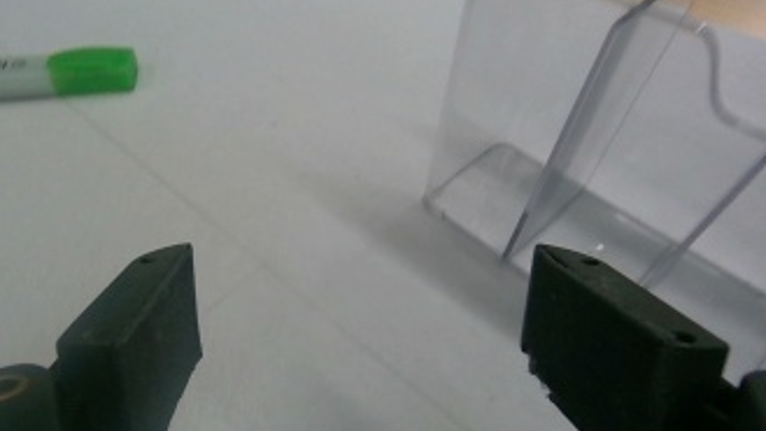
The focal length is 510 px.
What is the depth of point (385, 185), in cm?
22.2
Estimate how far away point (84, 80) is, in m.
0.257
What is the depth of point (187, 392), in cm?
16.6
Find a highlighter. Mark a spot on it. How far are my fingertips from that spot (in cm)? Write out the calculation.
Where the fingertips would meet: pixel (355, 278), depth ~ 11.2 cm
Highlighter: pixel (15, 75), depth ~ 25.3 cm
Forward = object depth - fingertip depth = 25.3 - 11.2 = 14.1 cm
Right of the fingertips ~ -16.0 cm
Down from the fingertips ~ -9.4 cm
Total distance = sqrt(forward**2 + right**2 + down**2) = sqrt(14.1**2 + (-16.0)**2 + (-9.4)**2) = 23.3 cm
